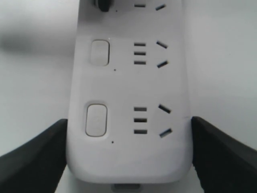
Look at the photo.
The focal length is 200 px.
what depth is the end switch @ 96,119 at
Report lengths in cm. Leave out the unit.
11
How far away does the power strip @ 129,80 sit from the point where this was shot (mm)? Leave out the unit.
114
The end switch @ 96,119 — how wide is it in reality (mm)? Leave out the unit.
11
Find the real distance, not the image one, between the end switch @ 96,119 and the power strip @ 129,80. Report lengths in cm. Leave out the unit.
3
